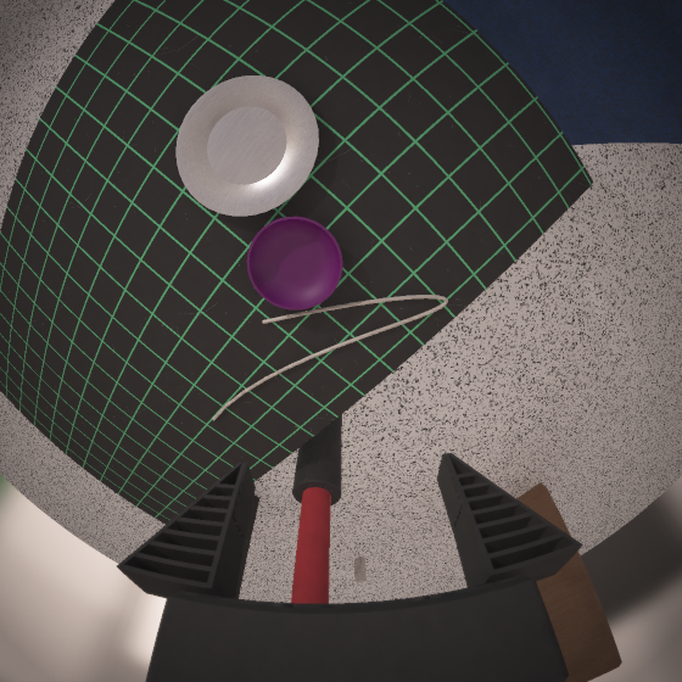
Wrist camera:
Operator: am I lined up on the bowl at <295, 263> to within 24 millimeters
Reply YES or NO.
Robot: NO
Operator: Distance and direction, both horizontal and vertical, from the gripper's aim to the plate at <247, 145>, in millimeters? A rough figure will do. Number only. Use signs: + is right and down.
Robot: [-101, -165]
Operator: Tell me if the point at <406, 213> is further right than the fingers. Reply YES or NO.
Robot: YES
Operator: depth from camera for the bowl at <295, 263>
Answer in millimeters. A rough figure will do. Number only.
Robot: 379
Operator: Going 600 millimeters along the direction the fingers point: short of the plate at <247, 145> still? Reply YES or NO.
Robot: NO
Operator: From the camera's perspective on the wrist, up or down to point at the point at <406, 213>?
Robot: up
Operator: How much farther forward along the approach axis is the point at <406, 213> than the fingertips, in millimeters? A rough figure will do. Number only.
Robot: 295
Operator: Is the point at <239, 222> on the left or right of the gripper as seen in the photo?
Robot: left
